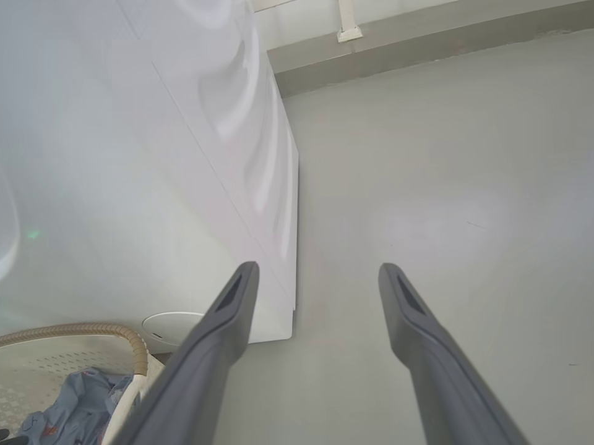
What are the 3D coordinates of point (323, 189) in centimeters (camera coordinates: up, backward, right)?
(6.2, -57.6, 5.0)

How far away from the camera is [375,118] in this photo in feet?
2.23

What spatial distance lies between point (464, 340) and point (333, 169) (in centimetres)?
38.1

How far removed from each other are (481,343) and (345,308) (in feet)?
0.53

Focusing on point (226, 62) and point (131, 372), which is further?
point (131, 372)

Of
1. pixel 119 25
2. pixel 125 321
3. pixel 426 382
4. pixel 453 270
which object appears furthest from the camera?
pixel 453 270

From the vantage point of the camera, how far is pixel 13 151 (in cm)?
16.9

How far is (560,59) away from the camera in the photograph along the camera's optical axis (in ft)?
2.10

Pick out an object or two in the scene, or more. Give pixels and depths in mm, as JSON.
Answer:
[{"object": "wall skirting", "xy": [471, 43], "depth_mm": 733}]

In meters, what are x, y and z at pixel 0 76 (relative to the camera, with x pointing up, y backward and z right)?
(0.067, -0.137, -0.137)

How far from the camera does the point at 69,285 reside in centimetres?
27.6

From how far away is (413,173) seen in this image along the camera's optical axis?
0.54 metres

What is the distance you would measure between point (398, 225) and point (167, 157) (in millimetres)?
379

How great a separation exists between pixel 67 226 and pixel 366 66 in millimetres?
786

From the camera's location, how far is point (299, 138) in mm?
710

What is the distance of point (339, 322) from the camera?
1.297ft

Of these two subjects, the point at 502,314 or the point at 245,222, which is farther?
the point at 502,314

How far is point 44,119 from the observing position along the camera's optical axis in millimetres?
154
